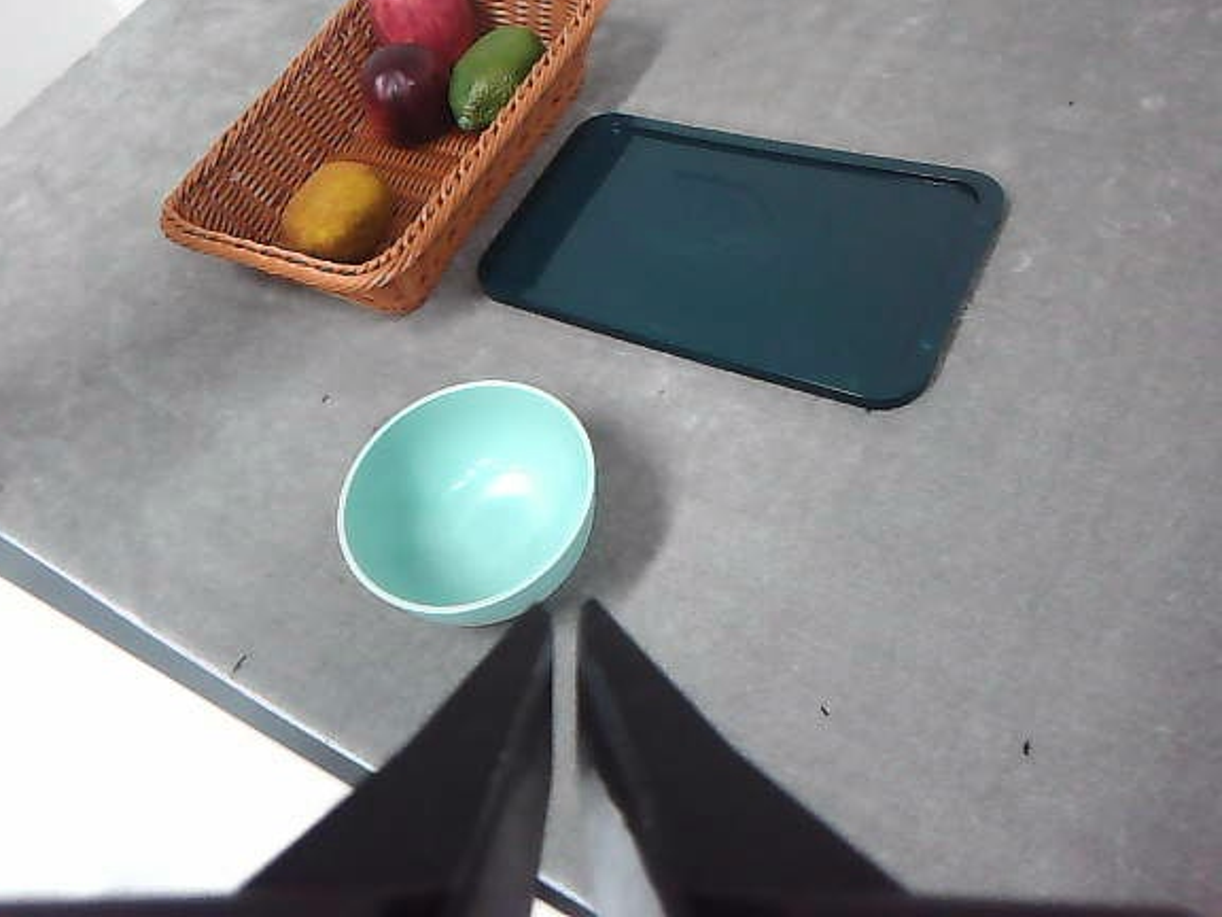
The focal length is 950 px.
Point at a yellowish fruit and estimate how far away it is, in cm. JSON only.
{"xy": [338, 209], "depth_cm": 57.4}
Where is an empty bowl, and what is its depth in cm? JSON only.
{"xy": [469, 502], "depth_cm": 48.3}
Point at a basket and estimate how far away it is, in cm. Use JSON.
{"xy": [268, 139], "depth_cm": 63.6}
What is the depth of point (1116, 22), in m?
0.577
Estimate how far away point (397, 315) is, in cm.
57.9
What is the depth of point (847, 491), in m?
0.442
